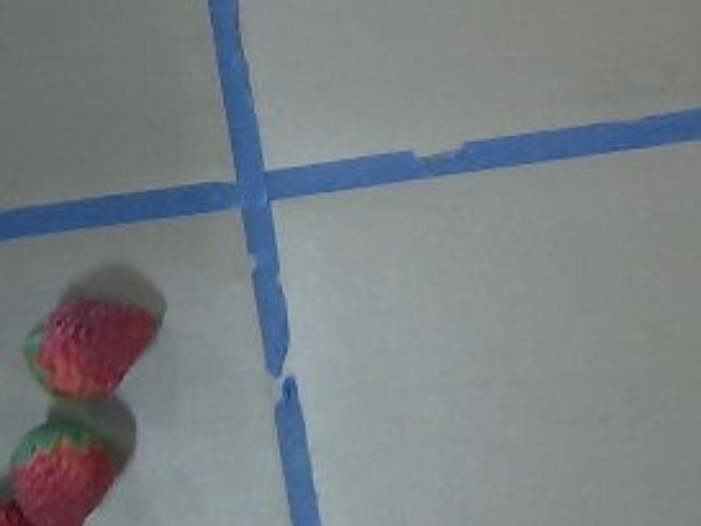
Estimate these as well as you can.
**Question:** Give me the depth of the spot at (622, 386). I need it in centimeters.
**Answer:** approximately 38.7 centimeters

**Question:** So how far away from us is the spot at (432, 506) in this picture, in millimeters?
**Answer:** approximately 406 millimeters

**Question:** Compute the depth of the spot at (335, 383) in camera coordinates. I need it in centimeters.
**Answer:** approximately 40.2 centimeters

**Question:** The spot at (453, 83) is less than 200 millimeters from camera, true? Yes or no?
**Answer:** no

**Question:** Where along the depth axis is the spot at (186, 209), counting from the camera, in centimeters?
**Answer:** approximately 39.7 centimeters

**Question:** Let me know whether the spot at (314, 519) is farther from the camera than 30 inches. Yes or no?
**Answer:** no

